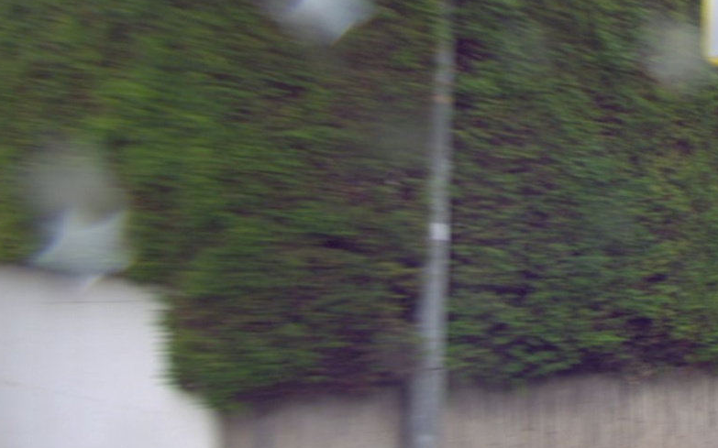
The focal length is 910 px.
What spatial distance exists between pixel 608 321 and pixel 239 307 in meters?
2.26

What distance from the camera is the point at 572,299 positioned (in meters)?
4.99

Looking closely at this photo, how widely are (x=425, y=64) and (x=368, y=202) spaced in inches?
29.4

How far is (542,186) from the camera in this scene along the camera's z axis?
481cm

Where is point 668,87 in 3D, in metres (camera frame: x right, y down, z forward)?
(1.86, -0.80, 5.31)

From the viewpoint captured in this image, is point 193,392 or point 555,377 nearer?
point 193,392

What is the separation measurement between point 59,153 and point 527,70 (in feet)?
7.88

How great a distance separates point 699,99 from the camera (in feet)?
17.8

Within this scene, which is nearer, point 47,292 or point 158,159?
point 158,159

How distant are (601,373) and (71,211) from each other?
118 inches

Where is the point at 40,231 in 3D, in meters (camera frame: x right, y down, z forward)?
(-1.67, 0.05, 5.26)

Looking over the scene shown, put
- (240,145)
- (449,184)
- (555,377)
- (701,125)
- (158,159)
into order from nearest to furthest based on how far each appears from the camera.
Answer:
(240,145) → (158,159) → (449,184) → (555,377) → (701,125)

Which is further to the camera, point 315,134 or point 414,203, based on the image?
point 414,203

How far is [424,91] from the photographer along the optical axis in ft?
14.4

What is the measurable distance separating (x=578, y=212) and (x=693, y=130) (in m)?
1.15

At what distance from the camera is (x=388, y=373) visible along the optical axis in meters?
4.35

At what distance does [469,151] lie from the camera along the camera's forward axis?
14.7 feet

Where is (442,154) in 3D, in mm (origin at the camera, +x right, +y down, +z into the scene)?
(429, -340, 4636)

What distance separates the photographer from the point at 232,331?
3.82 metres

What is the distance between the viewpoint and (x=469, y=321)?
4.50 metres

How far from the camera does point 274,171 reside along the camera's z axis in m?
3.87

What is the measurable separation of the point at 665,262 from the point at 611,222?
1.81 feet

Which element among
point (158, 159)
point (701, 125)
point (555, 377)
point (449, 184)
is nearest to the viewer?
point (158, 159)
